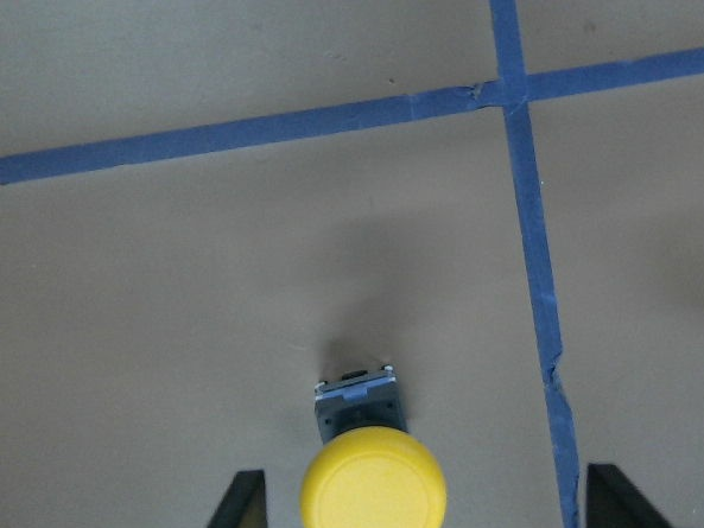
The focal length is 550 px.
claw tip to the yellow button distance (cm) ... 2.4
